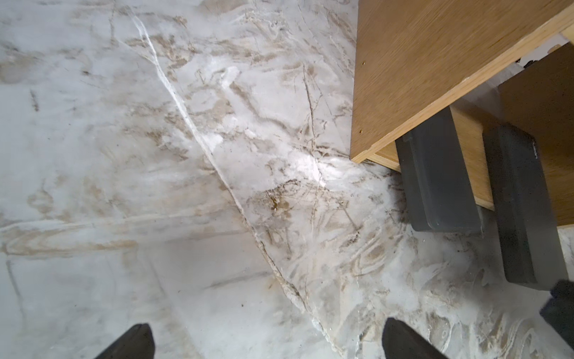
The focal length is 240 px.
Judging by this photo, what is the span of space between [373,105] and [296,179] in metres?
0.109

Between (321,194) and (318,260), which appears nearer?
(318,260)

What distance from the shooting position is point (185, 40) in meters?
0.240

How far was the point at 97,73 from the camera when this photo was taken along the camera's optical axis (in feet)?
0.637

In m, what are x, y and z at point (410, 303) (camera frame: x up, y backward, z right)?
(-0.118, -0.244, 0.124)

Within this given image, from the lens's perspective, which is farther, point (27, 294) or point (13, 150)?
point (13, 150)

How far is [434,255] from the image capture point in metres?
0.280

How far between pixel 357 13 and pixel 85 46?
0.341 m

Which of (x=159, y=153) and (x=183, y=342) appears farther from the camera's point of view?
(x=159, y=153)

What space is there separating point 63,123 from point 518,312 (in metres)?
0.510

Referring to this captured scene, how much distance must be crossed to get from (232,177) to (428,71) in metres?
0.175

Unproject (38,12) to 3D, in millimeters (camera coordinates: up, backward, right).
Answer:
(128, -191, -204)

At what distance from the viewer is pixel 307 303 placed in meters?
0.201

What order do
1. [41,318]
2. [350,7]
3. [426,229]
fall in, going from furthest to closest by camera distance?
[350,7] → [426,229] → [41,318]

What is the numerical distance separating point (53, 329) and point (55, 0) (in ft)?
0.804

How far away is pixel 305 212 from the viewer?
230mm

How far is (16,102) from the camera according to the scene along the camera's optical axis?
0.537ft

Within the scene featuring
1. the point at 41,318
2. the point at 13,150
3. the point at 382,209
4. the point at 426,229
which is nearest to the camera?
the point at 41,318

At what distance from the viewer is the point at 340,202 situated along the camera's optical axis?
0.251 metres

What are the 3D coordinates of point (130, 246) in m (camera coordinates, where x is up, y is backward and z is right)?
(-0.046, -0.163, -0.115)

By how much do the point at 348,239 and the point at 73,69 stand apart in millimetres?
277

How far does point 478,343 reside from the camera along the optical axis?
0.864 ft

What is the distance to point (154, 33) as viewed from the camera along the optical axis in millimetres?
228
